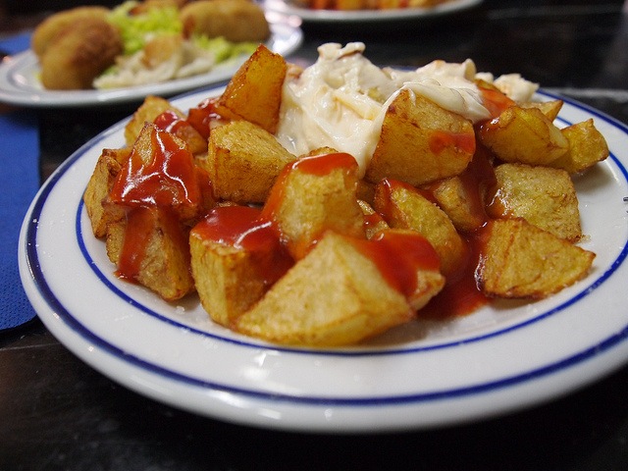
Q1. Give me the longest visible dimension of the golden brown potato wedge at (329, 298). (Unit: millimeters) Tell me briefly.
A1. Maybe 50 mm.

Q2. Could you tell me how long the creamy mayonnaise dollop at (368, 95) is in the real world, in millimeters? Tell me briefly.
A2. around 84 mm

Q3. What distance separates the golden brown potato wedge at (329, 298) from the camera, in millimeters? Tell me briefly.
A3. Maybe 157 mm.

